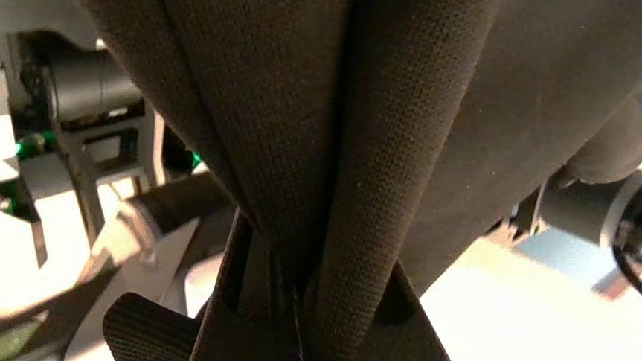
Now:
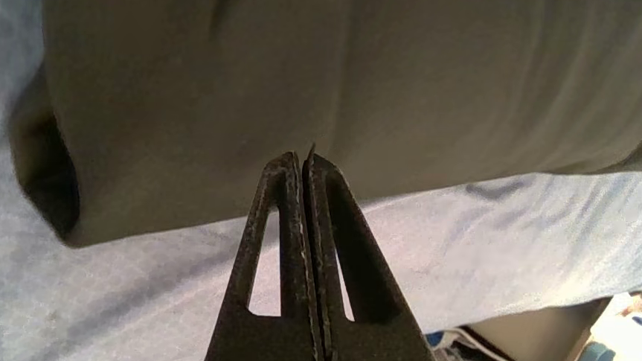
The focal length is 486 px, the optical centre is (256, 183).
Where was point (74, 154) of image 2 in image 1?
out of view
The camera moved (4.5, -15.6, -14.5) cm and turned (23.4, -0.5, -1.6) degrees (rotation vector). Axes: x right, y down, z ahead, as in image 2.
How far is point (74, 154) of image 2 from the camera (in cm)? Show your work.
In image 1: out of view, so can't triangulate
Estimated depth ≈ 17.9 cm
